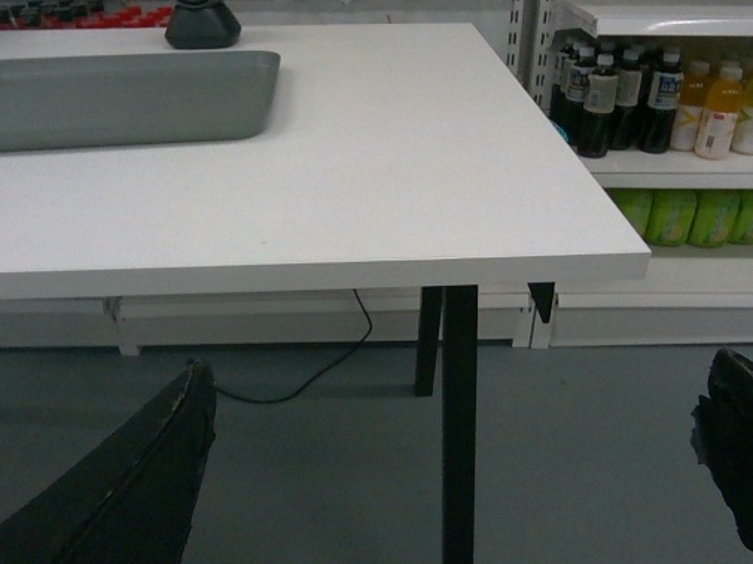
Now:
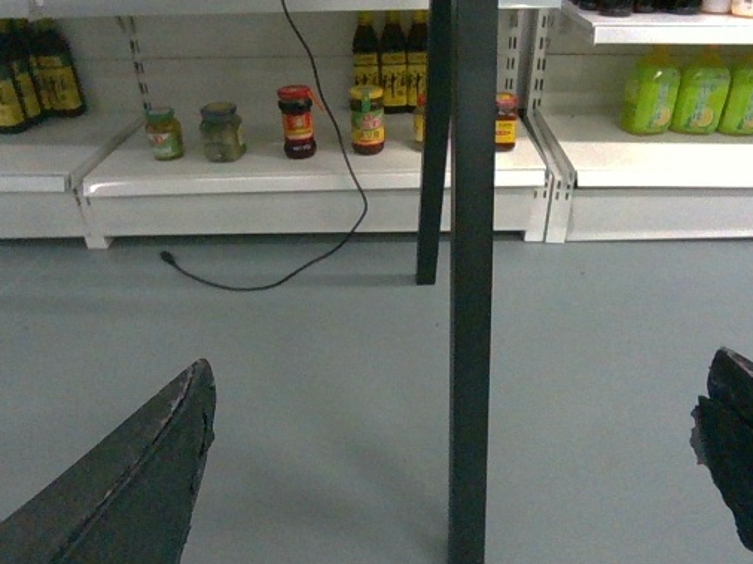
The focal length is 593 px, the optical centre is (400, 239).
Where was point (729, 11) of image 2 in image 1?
[693, 150]
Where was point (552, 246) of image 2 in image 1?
[538, 351]
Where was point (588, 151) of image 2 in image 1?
hidden
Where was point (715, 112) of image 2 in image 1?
[683, 228]
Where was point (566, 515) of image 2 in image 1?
out of view
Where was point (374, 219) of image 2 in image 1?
[380, 331]
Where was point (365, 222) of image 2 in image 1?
[372, 334]
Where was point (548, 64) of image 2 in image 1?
hidden
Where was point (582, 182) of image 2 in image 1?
[562, 302]
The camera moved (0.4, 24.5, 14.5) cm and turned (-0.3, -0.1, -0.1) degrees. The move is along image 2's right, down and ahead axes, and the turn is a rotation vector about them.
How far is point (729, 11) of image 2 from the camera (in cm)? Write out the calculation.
Match in image 1: (693, 150)
Lens distortion: small
Without the rotation = (693, 150) rotated by (0.3, 0.1, 0.1) degrees = (695, 147)
Shift in y = 147 − 11 = 136 px
Pixels from centre = 147 − 239 = -92 px
Depth = (focal length × move down − pixels from centre × move ahead) ÷ shift = (593 × 24.5 − (-92) × 14.5) ÷ 136 = (14528.5 − (-1334)) ÷ 136 = 15862.5 ÷ 136 = 116.6 cm
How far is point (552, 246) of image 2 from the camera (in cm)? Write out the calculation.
Match in image 1: (538, 351)
Lens distortion: small
Without the rotation = (538, 351) rotated by (0.3, 0.1, 0.1) degrees = (539, 348)
Shift in y = 348 − 246 = 102 px
Pixels from centre = 348 − 239 = 109 px
Depth = (focal length × move down − pixels from centre × move ahead) ÷ shift = (593 × 24.5 − 109 × 14.5) ÷ 102 = (14528.5 − 1580.5) ÷ 102 = 12948 ÷ 102 = 126.9 cm
